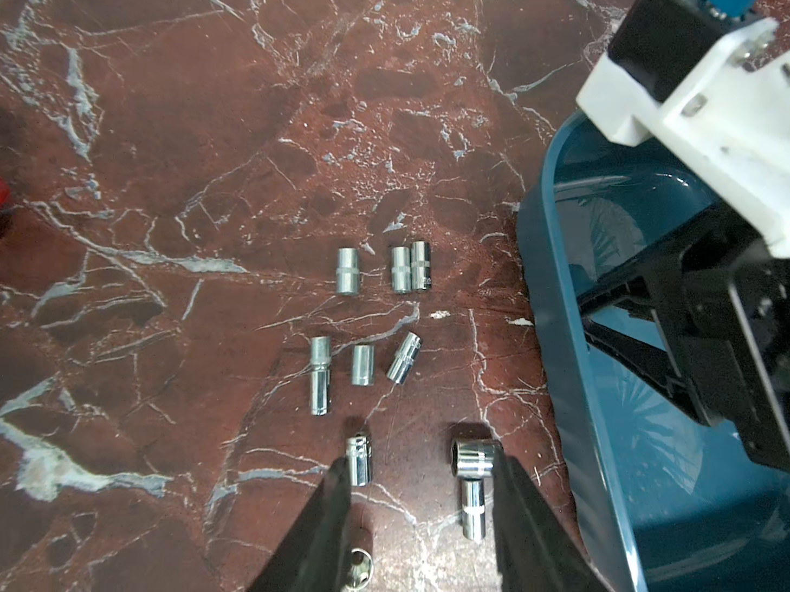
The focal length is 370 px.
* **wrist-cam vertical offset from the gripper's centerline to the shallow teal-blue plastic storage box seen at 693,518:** 12 cm down
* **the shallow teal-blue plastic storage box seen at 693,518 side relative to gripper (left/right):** Right
